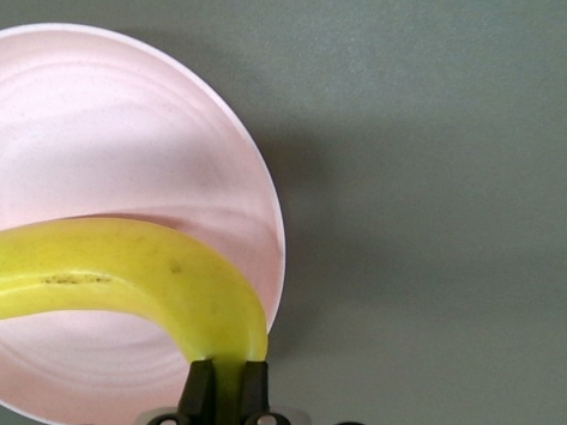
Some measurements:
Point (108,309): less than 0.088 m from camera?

nope

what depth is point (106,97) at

0.211 m

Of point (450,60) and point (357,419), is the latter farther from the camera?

yep

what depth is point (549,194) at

0.223 m

